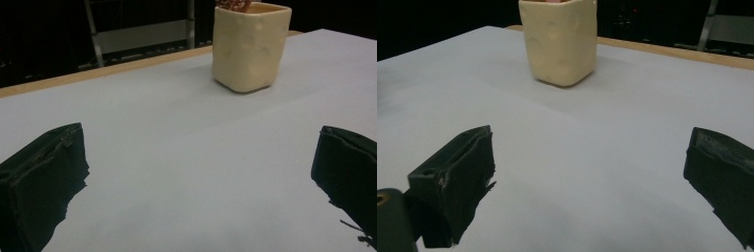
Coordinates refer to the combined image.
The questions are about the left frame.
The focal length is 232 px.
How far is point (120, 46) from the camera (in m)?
1.702
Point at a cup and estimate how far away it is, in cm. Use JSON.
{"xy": [248, 46], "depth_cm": 29.7}
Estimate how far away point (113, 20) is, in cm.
166.7
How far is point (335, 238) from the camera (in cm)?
16.6
